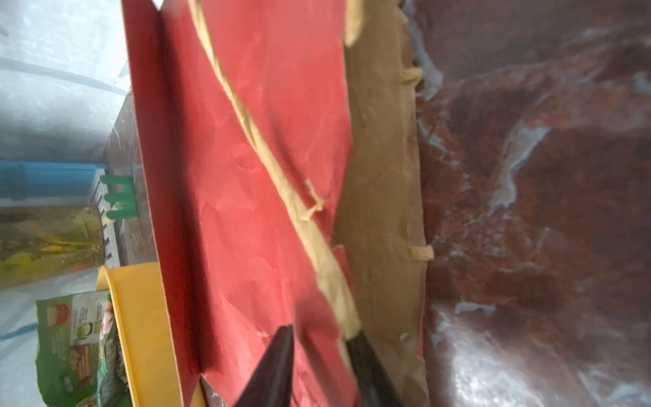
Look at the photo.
Question: Estimate how far the spot at (578, 305) lies from the spot at (91, 137) in the physical scene.
Answer: Going straight from the spot at (91, 137) to the spot at (578, 305) covers 79.7 cm.

Question: Give me the depth of the spot at (91, 137).
Answer: The distance from the camera to the spot at (91, 137) is 53.9 cm.

Question: Which object lies further away from the lens, the spot at (472, 24) or the spot at (222, 267)?
Answer: Comparing the spot at (222, 267) and the spot at (472, 24), the more distant object is the spot at (222, 267).

Question: How far is the spot at (472, 24) located from the spot at (222, 267)?
Answer: The 3D distance between the spot at (472, 24) and the spot at (222, 267) comes to 17.2 cm.

Question: Is it more than 6 cm from the camera to the spot at (578, 305)?
Answer: Yes

Question: What's the z-distance of the spot at (489, 230) from the camera?
Answer: The spot at (489, 230) has a depth from the camera of 9.1 cm.

